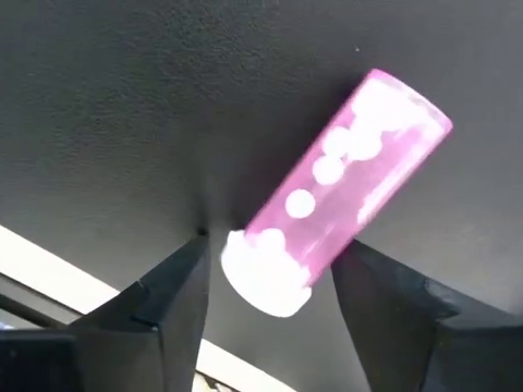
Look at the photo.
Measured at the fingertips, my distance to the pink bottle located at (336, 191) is 1.5 in.
